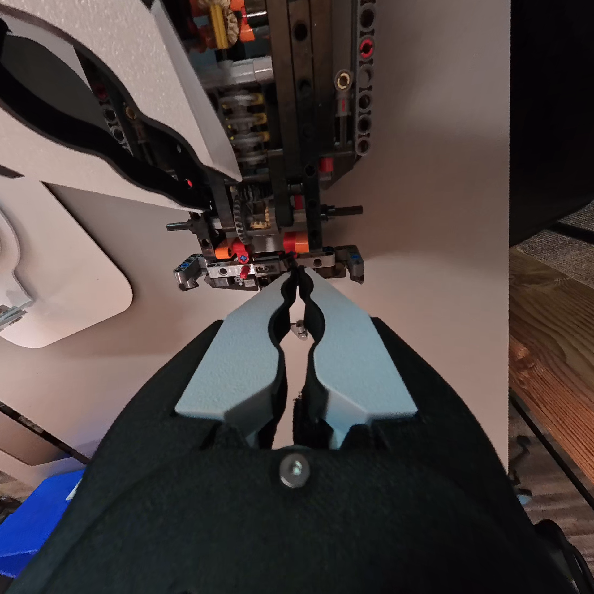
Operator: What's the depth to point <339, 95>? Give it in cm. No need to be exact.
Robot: 11cm.
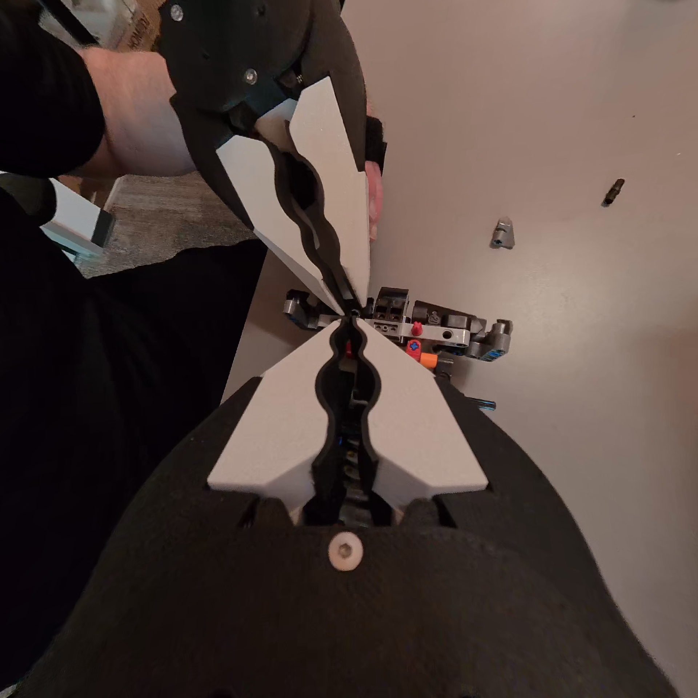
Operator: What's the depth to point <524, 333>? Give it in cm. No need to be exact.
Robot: 19cm.
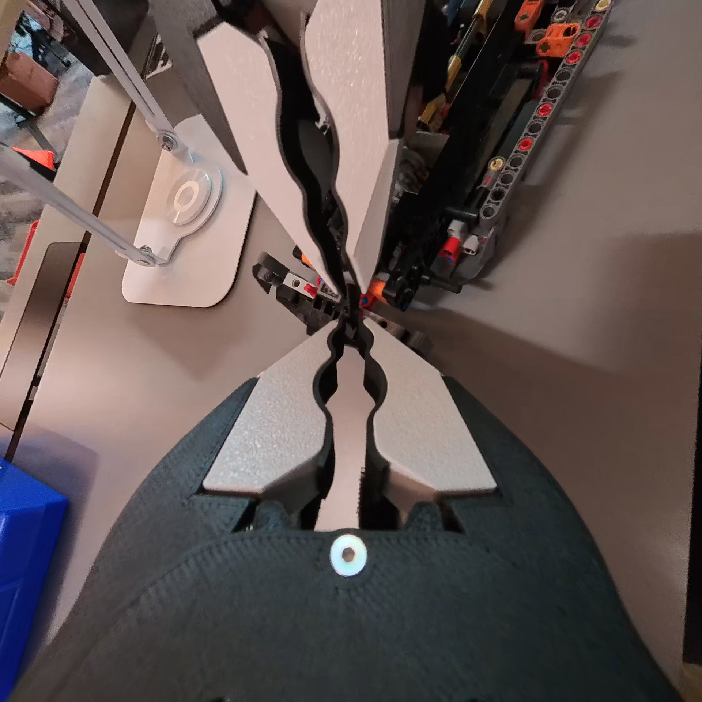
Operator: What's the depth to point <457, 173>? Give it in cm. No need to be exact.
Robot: 14cm.
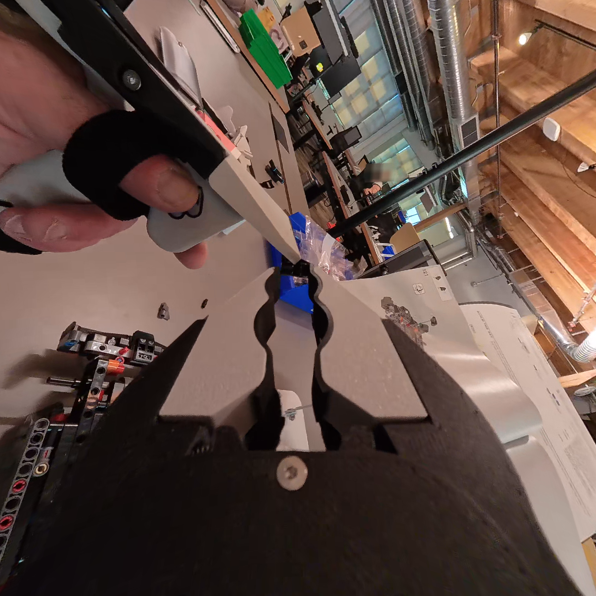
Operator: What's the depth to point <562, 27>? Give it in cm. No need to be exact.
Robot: 295cm.
